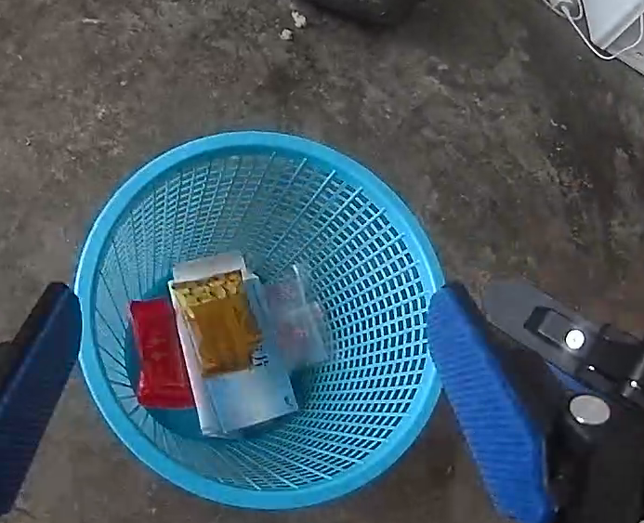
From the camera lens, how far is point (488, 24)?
0.85 m

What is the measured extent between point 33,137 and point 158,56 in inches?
7.04

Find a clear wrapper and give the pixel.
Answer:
(295,317)

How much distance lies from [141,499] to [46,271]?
23.7 cm

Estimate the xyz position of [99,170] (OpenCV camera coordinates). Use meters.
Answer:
(-0.229, -0.090, 0.555)

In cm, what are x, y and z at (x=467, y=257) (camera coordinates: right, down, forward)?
(18.0, 0.0, 69.4)

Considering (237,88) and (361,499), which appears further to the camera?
(237,88)

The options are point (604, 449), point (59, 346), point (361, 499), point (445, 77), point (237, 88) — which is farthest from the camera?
point (445, 77)

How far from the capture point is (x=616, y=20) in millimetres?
900

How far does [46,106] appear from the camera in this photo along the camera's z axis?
548 millimetres

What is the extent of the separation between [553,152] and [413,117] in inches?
9.92

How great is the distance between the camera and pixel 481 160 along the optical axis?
2.462 ft

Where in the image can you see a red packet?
(160, 354)

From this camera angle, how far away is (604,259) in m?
0.79

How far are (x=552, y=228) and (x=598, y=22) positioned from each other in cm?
48.7

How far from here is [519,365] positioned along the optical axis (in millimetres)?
98

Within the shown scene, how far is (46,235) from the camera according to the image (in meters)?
0.52

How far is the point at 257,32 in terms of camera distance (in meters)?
0.68

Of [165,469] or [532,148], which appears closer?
[165,469]

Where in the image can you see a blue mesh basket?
(369, 242)
